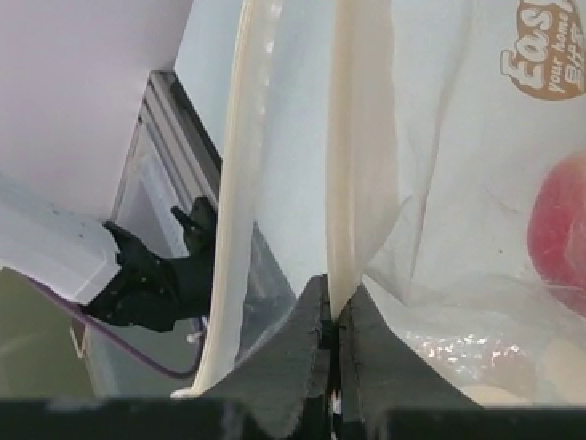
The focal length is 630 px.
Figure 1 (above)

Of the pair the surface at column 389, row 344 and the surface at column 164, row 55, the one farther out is the surface at column 164, row 55.
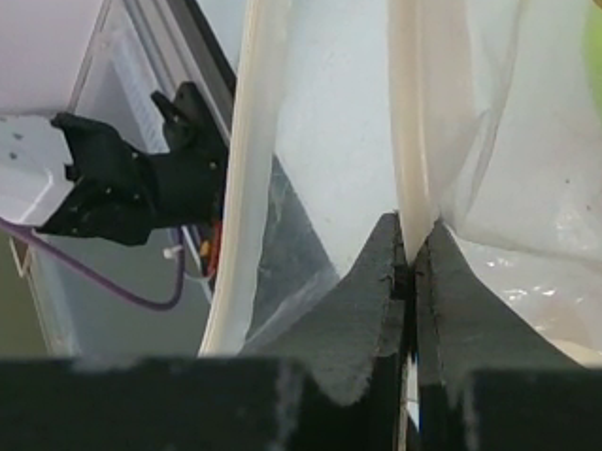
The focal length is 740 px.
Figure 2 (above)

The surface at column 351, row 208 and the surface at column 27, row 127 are 9.4 inches apart.
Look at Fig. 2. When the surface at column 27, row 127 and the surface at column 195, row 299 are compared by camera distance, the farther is the surface at column 195, row 299.
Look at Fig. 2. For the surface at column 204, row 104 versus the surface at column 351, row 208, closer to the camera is the surface at column 351, row 208.
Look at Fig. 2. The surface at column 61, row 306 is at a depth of 41.7 inches.
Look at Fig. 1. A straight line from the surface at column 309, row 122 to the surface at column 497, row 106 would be 10.5 inches long.
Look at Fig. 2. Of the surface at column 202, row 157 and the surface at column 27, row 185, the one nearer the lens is the surface at column 27, row 185.
